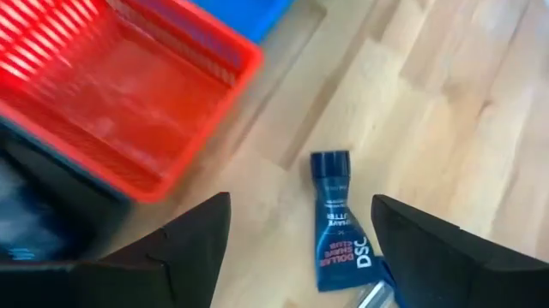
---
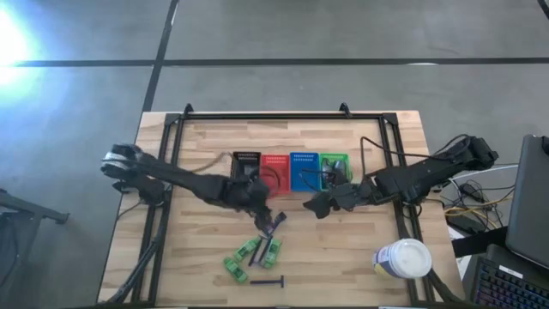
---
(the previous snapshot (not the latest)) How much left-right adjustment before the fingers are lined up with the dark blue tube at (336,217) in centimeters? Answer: 3.5 centimetres right
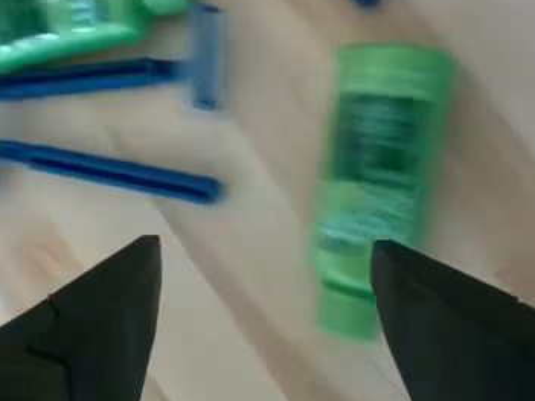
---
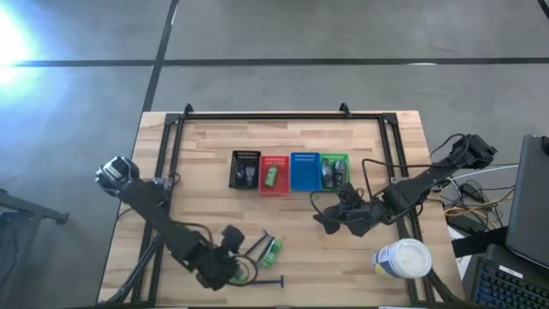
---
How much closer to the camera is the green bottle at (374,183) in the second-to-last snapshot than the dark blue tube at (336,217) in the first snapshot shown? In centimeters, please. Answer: 3.2 centimetres
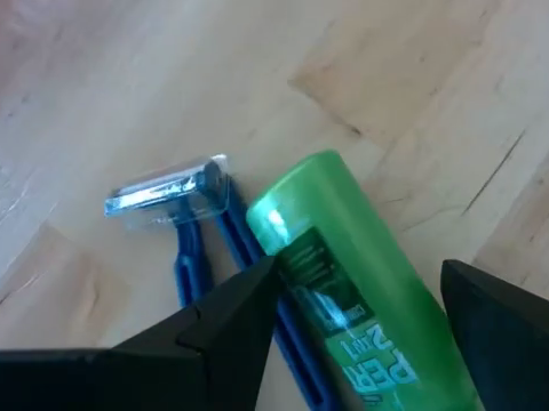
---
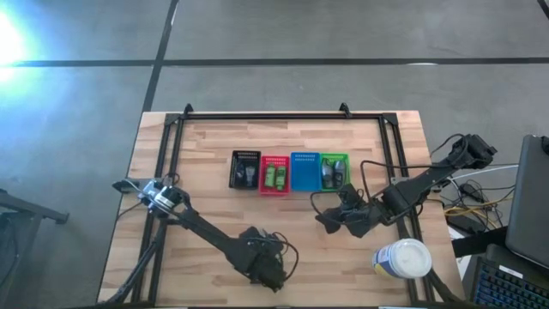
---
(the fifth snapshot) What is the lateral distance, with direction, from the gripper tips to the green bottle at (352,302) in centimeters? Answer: 0.3 centimetres left
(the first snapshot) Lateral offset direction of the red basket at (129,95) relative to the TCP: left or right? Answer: left
